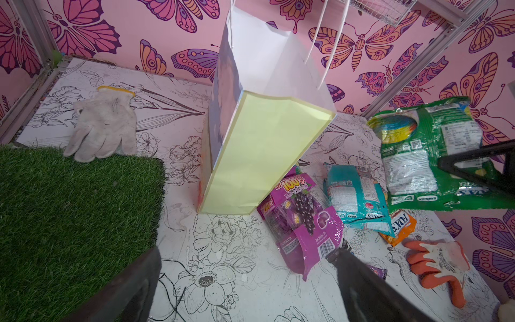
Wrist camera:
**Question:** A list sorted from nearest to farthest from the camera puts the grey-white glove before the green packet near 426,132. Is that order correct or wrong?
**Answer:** wrong

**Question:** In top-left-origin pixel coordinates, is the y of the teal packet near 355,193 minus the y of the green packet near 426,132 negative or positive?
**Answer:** positive

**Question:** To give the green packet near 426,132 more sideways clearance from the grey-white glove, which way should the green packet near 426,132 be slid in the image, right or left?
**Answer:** right

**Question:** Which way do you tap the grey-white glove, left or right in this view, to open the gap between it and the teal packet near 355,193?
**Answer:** left

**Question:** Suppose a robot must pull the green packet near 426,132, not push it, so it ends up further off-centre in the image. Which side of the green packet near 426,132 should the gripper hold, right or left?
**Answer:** right

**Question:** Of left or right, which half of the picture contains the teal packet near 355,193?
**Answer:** right

